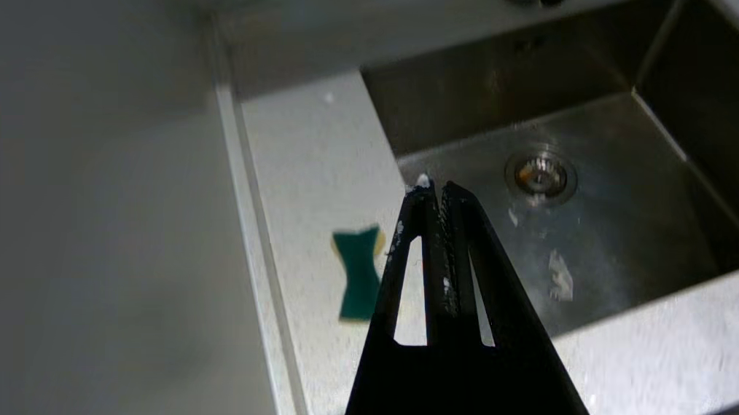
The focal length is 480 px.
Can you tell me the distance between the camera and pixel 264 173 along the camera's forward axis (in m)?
0.533

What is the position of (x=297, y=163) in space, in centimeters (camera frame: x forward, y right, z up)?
(53.6, -7.9, 4.8)

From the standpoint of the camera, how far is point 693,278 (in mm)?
592

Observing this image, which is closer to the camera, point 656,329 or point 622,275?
point 656,329

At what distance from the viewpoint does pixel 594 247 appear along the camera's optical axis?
628 mm

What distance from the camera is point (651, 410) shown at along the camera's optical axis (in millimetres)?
366

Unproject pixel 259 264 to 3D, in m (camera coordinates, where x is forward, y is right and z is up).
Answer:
(0.441, -0.101, -0.053)

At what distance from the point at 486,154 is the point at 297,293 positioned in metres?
0.395

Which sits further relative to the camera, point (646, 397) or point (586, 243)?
point (586, 243)

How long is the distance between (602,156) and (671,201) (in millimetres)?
115

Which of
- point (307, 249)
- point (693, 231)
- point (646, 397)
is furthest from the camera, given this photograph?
point (693, 231)

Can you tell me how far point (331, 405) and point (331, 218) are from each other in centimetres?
18.3

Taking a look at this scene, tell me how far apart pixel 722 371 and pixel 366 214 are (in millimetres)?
348

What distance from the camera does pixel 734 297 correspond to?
403 millimetres

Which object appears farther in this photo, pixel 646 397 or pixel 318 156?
pixel 318 156

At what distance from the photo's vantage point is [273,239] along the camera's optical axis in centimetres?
49.2

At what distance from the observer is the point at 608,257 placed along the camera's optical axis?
2.039 ft

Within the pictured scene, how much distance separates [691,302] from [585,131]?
38.1 cm

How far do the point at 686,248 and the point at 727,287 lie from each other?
0.230 metres

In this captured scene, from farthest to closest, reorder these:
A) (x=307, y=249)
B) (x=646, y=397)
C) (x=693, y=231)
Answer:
(x=693, y=231) → (x=307, y=249) → (x=646, y=397)

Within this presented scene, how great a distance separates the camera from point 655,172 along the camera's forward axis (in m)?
0.675

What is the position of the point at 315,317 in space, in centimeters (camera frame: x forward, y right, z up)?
(44.5, -5.0, -10.4)

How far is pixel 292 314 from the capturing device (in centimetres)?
44.9
